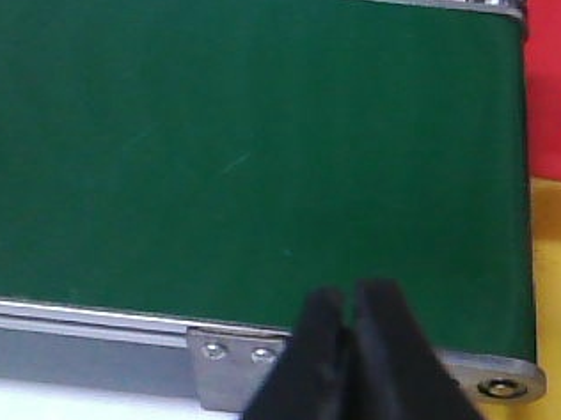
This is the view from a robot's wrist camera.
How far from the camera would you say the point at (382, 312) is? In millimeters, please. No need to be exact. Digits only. 104
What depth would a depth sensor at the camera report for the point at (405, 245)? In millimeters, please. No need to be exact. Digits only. 297
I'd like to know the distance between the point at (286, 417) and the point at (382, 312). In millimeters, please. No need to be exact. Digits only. 25
